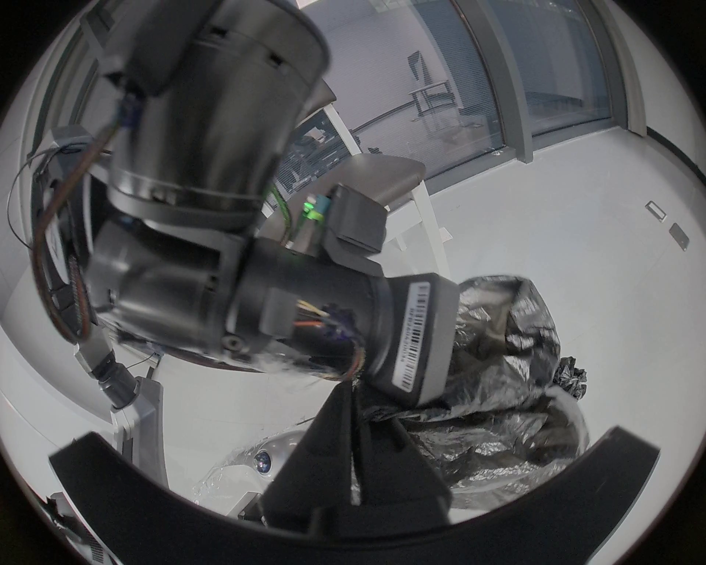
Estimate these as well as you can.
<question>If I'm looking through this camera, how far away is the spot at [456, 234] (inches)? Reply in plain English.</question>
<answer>27.7 inches or so.</answer>
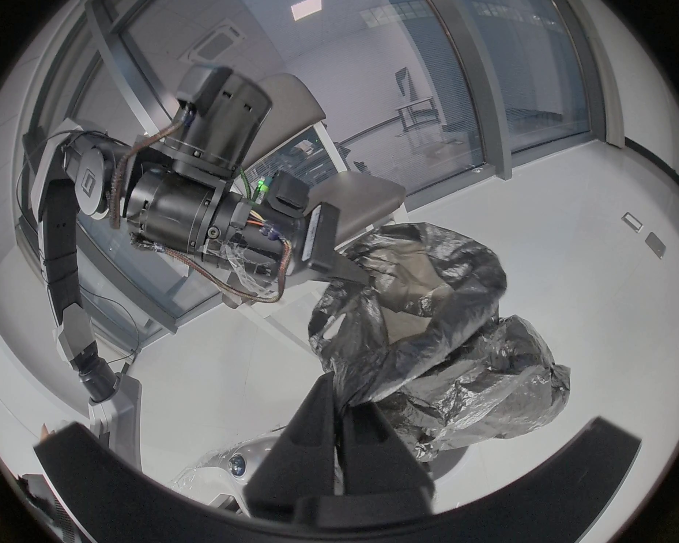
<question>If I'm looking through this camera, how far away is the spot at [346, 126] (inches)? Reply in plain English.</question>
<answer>31.6 inches or so.</answer>
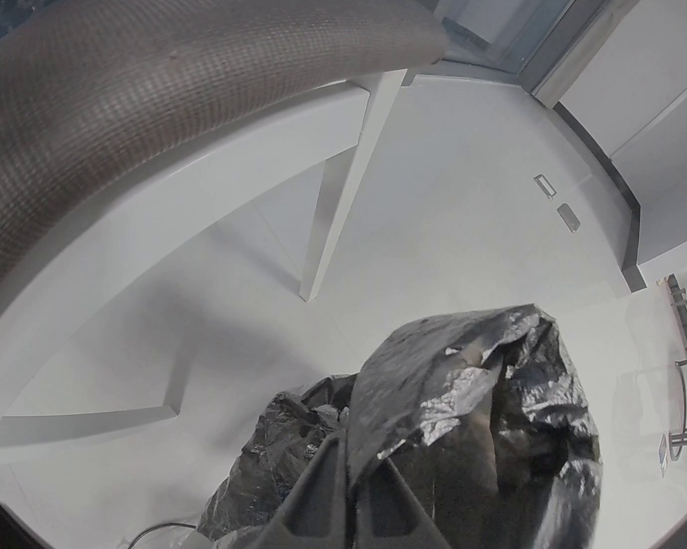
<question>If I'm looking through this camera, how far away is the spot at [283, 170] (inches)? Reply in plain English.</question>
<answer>5.4 inches or so.</answer>
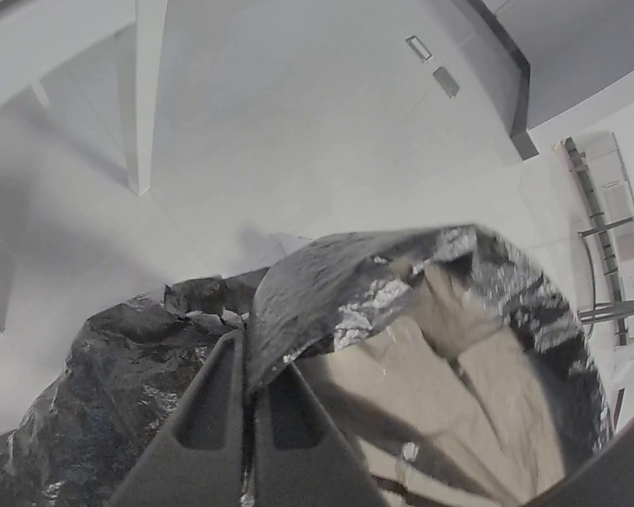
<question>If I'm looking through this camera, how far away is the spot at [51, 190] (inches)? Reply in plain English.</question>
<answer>12.8 inches or so.</answer>
